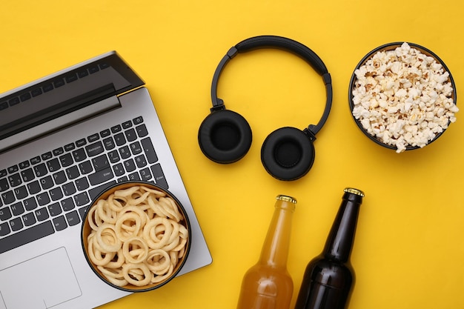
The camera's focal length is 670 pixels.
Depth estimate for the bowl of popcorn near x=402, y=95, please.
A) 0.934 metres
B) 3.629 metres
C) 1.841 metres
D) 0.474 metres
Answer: A
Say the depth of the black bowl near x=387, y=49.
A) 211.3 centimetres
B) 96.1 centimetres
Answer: B
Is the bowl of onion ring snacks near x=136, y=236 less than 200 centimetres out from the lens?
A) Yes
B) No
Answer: A
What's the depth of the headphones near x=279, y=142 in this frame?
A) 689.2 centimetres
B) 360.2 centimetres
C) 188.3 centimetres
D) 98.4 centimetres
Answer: D
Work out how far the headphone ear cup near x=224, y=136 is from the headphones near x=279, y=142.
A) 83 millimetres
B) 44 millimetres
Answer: A
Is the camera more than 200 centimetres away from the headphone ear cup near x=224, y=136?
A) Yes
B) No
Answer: B
